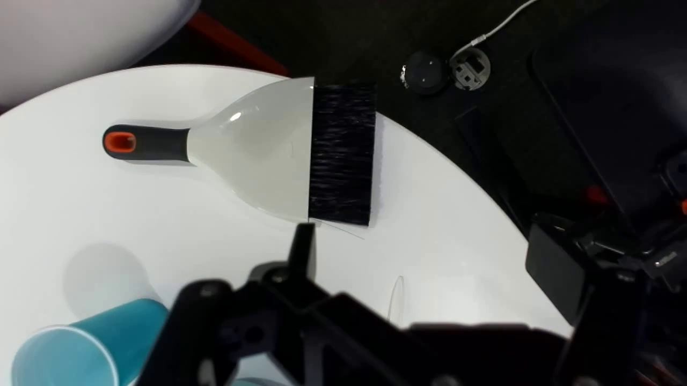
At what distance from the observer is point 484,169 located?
1234 mm

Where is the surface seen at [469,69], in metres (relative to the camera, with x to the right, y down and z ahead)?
(0.377, -0.382, 1.203)

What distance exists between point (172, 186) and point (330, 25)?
0.986m

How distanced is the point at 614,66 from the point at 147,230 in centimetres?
50.2

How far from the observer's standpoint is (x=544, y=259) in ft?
0.485

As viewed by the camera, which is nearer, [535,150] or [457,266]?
[457,266]

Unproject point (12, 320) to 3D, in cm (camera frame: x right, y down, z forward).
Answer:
(-40.0, 15.1, 47.3)

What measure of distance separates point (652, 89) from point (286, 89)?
339mm

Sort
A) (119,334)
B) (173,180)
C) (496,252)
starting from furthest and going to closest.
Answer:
(173,180)
(496,252)
(119,334)

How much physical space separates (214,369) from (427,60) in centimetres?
122.9

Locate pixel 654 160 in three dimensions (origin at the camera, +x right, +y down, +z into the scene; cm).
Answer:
(27.7, -3.1, 35.4)

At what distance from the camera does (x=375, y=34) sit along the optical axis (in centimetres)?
124.7

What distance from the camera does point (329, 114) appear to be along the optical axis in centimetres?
39.8

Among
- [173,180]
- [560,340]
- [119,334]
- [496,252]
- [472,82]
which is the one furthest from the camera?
[472,82]

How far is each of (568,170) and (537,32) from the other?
43.5 centimetres

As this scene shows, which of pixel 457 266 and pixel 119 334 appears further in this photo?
pixel 457 266

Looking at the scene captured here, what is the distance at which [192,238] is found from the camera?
1.454 ft

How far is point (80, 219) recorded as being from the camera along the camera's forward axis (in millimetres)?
455

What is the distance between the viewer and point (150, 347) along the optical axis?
0.393 metres

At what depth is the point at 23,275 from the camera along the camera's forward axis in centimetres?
46.7

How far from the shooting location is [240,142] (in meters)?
0.405

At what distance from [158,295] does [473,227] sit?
360mm
